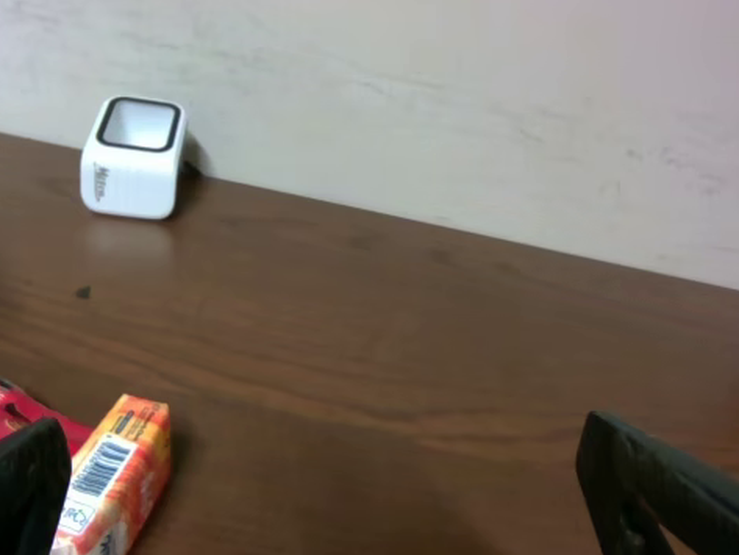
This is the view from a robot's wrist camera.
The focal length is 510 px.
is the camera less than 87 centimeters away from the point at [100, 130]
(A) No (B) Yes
B

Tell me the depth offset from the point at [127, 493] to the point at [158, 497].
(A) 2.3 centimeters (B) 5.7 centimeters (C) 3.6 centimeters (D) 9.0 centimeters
C

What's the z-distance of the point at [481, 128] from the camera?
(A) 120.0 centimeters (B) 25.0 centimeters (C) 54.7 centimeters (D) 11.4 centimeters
C

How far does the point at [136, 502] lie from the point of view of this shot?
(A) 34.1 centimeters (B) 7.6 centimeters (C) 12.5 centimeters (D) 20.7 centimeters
D

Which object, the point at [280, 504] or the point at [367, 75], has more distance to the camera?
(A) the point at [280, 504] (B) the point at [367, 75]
B

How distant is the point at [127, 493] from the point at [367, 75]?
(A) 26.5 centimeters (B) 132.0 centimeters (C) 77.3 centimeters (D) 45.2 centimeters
D

